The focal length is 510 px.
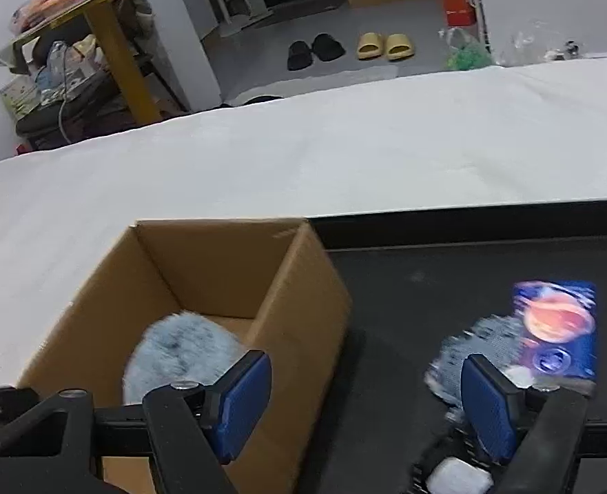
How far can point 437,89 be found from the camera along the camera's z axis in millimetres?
602

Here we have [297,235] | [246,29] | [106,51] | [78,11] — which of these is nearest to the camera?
[297,235]

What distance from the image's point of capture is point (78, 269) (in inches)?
22.32

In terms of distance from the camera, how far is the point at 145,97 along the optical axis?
4.303 feet

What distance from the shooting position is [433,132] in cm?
52.5

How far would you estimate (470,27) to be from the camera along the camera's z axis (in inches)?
72.79

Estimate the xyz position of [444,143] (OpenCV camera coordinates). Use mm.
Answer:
(142, -105, 503)

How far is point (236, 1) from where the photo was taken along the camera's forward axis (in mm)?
3027

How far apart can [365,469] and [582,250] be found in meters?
0.212

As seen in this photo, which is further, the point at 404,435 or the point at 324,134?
the point at 324,134

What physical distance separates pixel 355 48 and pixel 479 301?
1.925 m

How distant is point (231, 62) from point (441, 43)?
1139mm

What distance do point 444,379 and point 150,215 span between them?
1.397ft

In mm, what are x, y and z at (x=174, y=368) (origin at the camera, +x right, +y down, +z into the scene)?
(-74, 68, 282)

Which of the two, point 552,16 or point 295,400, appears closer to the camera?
point 295,400

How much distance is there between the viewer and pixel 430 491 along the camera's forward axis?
0.772 ft

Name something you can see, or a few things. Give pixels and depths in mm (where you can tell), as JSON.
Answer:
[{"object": "small grey plush", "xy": [461, 357]}, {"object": "box", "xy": [227, 267], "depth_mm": 349}, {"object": "toy", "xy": [179, 350], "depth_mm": 289}, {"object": "tray", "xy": [489, 260], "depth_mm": 353}]

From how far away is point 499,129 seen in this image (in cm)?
49.0
